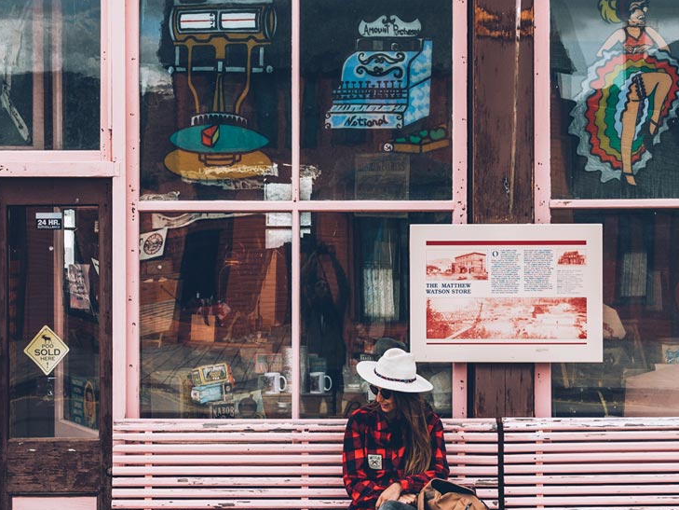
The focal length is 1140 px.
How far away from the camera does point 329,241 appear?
646 centimetres

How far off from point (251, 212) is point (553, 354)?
187 centimetres

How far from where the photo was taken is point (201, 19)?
651cm

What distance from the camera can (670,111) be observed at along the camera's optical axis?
6.39 m

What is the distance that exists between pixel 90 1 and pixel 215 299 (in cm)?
183

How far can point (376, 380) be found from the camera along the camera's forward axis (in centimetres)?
566

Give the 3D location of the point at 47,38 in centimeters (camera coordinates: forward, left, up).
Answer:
(656, 165, 123)

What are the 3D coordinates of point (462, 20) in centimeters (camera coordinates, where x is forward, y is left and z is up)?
(638, -69, 131)

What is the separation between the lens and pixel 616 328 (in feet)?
20.9

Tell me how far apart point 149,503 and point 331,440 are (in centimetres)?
101

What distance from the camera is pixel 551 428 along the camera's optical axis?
6.12m

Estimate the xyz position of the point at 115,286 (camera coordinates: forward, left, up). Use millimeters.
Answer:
(6438, 1237, -175)

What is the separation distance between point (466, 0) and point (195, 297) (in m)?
2.27

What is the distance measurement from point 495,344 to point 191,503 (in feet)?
6.05

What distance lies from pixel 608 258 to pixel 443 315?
100 cm

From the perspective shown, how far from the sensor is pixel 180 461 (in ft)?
20.3

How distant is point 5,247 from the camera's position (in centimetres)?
650

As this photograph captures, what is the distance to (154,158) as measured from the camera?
6.50m
